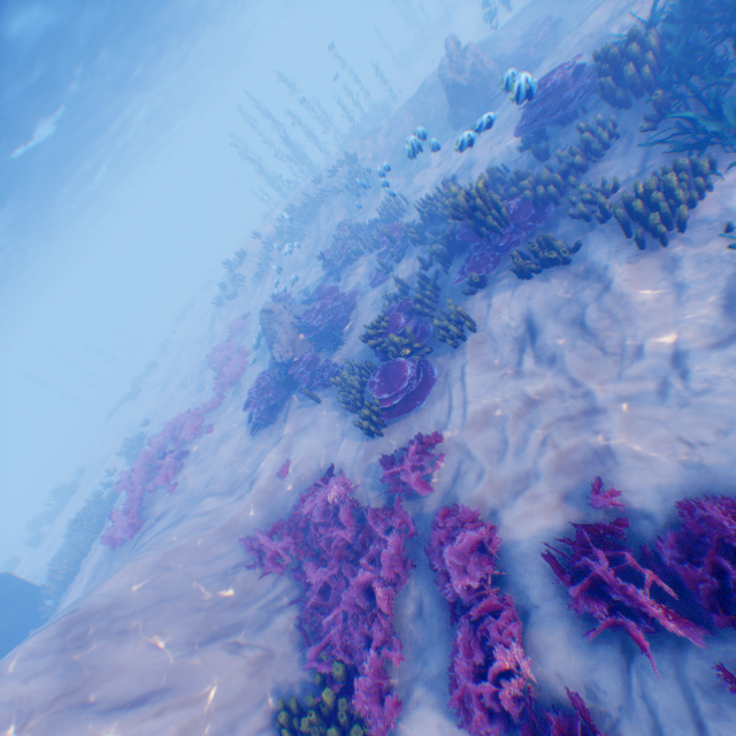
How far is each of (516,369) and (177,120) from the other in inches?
2000

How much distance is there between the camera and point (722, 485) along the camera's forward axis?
13.7 feet

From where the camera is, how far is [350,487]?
26.9ft

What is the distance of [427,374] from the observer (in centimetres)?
843

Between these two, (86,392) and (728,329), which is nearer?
(728,329)

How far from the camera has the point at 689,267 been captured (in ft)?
19.0

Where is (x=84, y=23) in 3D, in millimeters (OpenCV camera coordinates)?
(-11573, -14061, 15023)

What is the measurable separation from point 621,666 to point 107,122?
35.0 metres

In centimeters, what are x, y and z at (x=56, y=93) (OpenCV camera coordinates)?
(-1440, -1269, 1703)

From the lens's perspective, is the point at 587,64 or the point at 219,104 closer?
the point at 587,64

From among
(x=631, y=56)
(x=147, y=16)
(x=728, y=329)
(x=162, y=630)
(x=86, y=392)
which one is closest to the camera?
(x=728, y=329)

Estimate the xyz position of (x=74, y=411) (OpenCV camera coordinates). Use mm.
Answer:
(-53695, 7881, 67250)

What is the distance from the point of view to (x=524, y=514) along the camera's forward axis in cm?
542

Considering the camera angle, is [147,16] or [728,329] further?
[147,16]

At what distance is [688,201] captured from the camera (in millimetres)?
5953

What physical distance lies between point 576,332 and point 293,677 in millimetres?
7410

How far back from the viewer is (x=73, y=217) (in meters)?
34.4

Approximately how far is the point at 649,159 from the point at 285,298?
39.6 feet

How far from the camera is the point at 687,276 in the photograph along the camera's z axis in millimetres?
5762

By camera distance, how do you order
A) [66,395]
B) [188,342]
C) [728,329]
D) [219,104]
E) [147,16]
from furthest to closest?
[219,104] > [66,395] > [188,342] > [147,16] > [728,329]

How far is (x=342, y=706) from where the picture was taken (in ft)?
16.5

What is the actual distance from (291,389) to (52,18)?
15981 millimetres

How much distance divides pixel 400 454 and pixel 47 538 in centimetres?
2872
